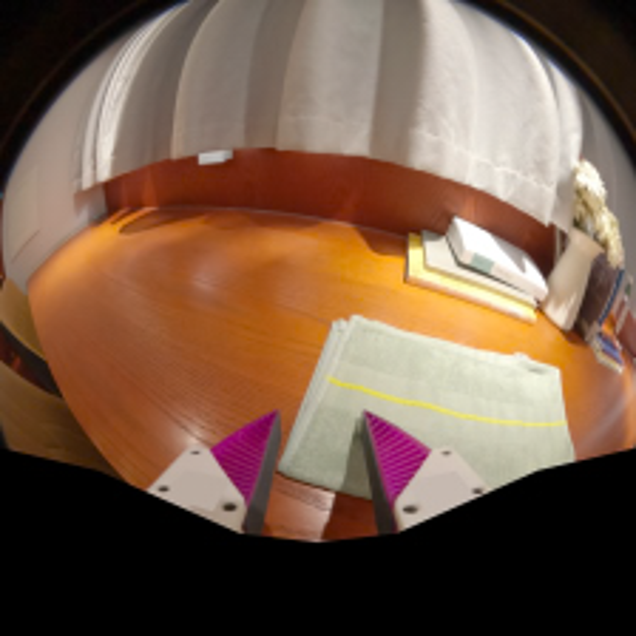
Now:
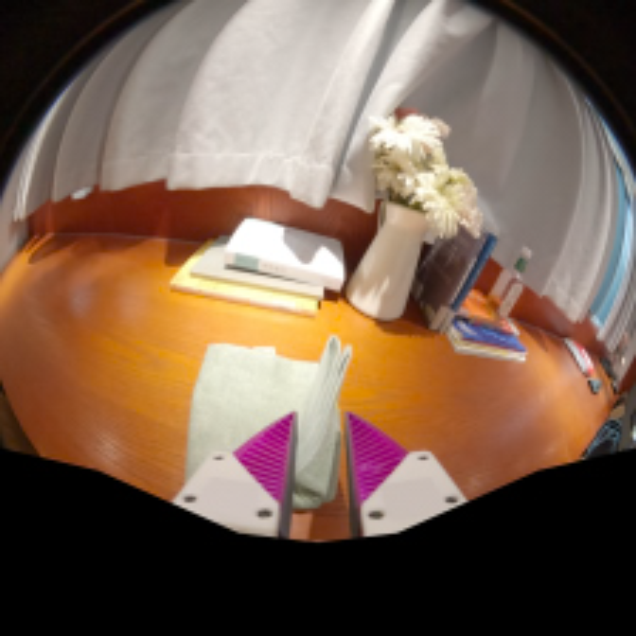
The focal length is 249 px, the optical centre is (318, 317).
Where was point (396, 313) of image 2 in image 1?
[570, 325]
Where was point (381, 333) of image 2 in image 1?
[566, 342]
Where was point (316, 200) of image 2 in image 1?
[547, 218]
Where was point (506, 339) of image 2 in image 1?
[615, 352]
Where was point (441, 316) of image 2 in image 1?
[592, 330]
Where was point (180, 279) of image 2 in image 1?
[416, 272]
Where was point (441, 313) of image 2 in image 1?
[593, 327]
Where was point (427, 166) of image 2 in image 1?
[601, 209]
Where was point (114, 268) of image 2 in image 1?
[303, 247]
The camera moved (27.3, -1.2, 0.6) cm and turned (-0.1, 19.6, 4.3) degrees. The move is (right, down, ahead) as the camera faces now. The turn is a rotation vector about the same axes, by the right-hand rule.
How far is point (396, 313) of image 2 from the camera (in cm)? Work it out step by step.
Same point in image 1: (570, 325)
Lens distortion: too large to triangulate
Depth ≈ 47.9 cm
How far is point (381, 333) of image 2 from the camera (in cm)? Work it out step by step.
Same point in image 1: (566, 342)
Lens distortion: too large to triangulate
Depth ≈ 44.9 cm
